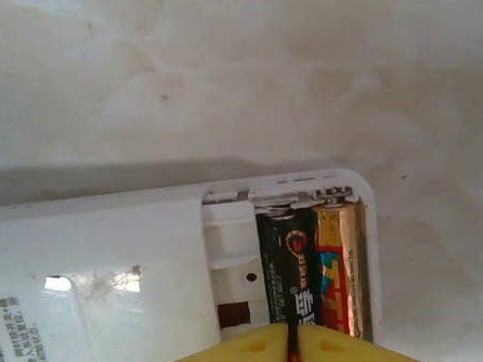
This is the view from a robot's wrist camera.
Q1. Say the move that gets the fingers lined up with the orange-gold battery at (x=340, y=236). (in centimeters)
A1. right: 0.9, then up: 2.5

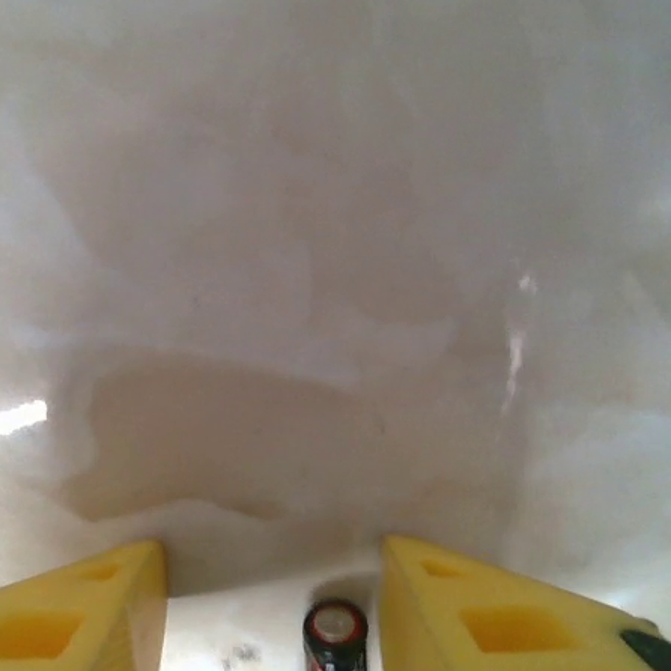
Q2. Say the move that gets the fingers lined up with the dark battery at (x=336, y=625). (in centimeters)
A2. right: 1.0, then down: 0.7

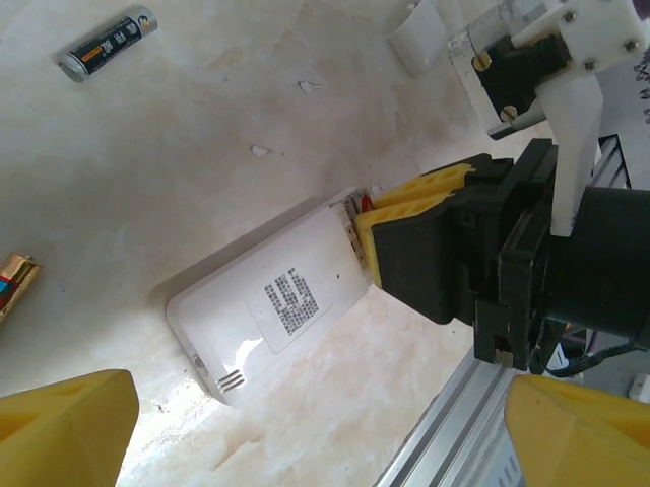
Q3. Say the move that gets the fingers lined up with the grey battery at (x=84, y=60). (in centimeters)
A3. left: 8.7, then up: 7.0

